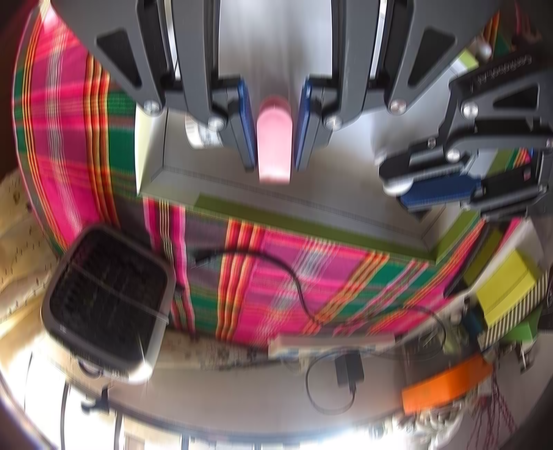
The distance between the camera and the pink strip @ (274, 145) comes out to 0.105 metres.
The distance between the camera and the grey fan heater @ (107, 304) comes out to 0.119 metres.
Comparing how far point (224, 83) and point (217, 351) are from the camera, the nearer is point (224, 83).
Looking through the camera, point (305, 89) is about 0.070 metres away.
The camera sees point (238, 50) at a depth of 0.090 metres.
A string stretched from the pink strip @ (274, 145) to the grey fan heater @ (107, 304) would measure 0.174 metres.
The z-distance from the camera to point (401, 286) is 0.235 metres.
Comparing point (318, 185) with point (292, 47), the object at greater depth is point (318, 185).
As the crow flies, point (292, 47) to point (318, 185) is 0.092 metres.
